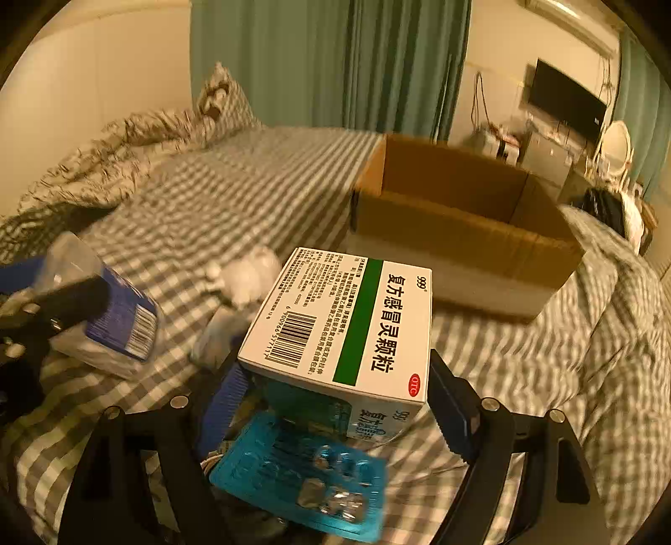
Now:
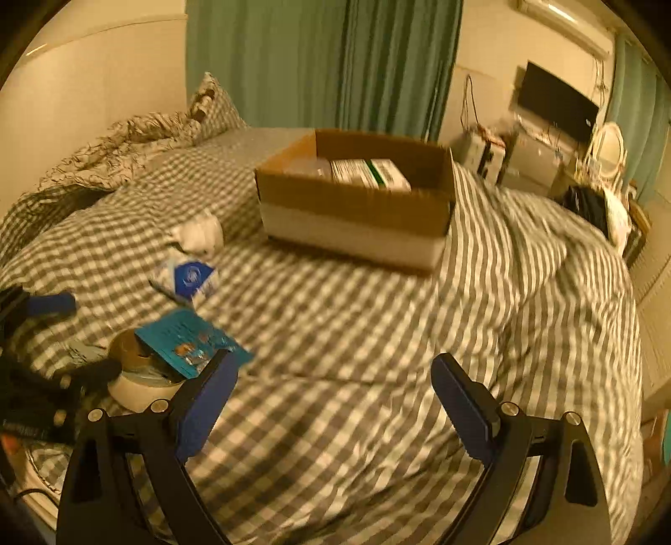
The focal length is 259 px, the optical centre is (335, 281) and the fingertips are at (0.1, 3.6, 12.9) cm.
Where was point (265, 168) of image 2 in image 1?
[363, 189]
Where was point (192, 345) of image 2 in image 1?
[316, 481]
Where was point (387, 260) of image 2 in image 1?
[501, 312]
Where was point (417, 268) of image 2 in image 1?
[525, 317]
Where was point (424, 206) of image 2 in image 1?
[561, 257]
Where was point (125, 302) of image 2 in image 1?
[158, 395]
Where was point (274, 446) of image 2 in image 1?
out of view
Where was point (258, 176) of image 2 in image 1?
[358, 199]
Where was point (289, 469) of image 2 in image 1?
out of view
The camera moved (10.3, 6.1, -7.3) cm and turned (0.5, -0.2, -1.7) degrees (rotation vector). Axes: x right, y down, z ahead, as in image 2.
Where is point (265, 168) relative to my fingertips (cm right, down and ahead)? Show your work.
Match in image 1: (363, 189)
Lens distortion: too large to triangulate
Estimated depth ≈ 27.5 cm
Right of the camera ≈ -8.1 cm
Down from the camera ≈ -13.2 cm
From the fingertips = (right, down, depth) - fingertips = (-8.1, -13.2, 27.5) - (0.1, 3.6, 12.9) = (-8.2, -16.8, 14.6) cm
If I closed now, would that point be between the fingertips? no
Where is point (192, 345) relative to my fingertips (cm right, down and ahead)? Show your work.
Match in image 1: (316, 481)
Lens distortion: too large to triangulate
Estimated depth ≈ 18.5 cm
Right of the camera ≈ -11.7 cm
Down from the camera ≈ 5.3 cm
From the fingertips = (right, down, depth) - fingertips = (-11.7, 5.3, 18.5) - (0.1, 3.6, 12.9) = (-11.8, 1.7, 5.6) cm
If I closed now, would that point be between the fingertips? no
